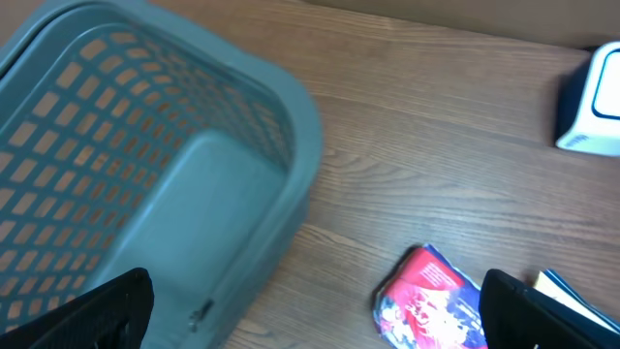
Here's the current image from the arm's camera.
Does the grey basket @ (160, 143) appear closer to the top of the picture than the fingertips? Yes
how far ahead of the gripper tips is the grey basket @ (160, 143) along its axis About 0.365 metres
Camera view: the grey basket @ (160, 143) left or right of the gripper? Left
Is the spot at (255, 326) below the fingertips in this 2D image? Yes
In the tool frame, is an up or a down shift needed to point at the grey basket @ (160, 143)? Down
